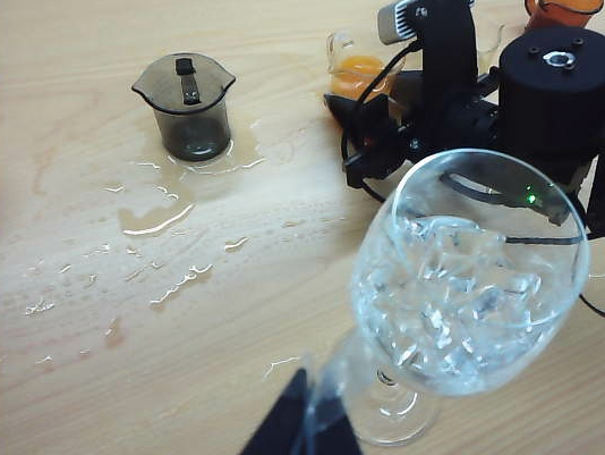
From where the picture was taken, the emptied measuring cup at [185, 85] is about 39 centimetres away.
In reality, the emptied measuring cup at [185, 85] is 6 centimetres wide.
